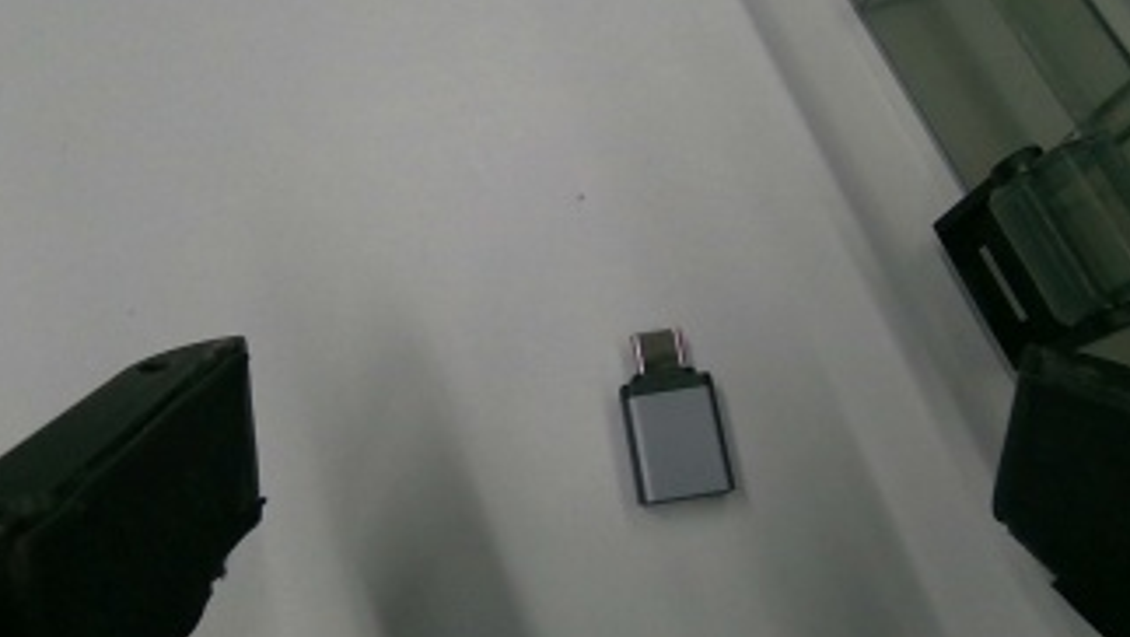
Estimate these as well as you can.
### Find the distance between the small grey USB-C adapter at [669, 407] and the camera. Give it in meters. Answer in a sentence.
The small grey USB-C adapter at [669, 407] sits 0.116m from the camera.

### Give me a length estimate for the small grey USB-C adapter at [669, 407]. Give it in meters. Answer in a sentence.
At full length, the small grey USB-C adapter at [669, 407] measures close to 0.026m.

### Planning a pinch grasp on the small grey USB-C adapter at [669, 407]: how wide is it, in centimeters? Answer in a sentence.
A gripper closing on the small grey USB-C adapter at [669, 407] needs an opening of about 1.3cm.

